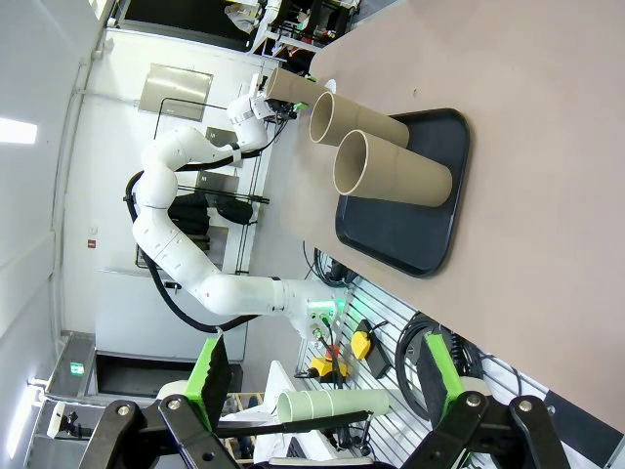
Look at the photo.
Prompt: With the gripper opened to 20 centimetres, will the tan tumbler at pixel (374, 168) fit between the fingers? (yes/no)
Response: Yes.

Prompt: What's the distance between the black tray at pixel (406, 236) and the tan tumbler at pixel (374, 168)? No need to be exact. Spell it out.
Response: Nineteen centimetres.

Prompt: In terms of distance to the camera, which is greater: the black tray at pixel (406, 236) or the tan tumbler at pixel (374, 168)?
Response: The black tray.

